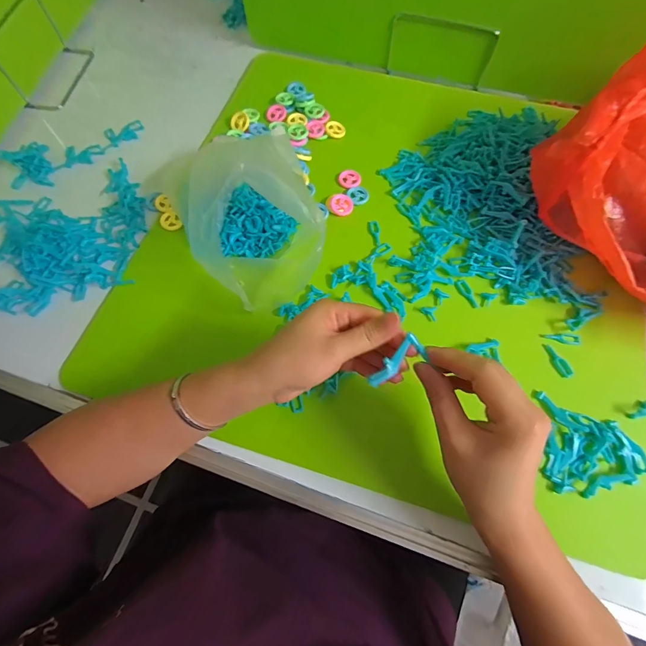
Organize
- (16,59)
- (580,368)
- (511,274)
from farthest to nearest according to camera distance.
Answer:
(16,59)
(511,274)
(580,368)

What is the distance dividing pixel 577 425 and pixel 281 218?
39.2cm

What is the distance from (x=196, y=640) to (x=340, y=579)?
142 millimetres

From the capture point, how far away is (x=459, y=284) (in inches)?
15.72

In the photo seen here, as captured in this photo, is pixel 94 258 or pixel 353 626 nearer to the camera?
pixel 353 626

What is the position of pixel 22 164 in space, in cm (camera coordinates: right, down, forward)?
(-39.0, -20.5, 44.6)

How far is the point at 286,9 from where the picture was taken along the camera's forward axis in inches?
21.07

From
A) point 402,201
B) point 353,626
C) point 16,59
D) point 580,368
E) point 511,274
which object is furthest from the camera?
point 16,59

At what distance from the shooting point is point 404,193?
1.471 feet

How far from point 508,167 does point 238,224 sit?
0.344m

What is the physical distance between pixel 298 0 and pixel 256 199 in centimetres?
36.5

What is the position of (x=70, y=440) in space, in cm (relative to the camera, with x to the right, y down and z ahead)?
(-19.8, 9.2, 26.4)

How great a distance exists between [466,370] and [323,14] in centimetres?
62.7

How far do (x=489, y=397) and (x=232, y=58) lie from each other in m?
0.633

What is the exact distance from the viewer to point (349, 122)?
50.2 cm

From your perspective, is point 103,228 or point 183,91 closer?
point 103,228

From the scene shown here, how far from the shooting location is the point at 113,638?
193 millimetres

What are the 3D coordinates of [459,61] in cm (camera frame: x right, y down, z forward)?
(19.8, -37.9, 49.7)

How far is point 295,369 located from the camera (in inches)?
10.00

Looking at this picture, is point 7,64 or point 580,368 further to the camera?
point 7,64

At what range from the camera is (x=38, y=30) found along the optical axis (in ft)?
1.683

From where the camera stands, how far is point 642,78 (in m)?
0.330

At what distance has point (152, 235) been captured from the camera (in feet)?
1.387
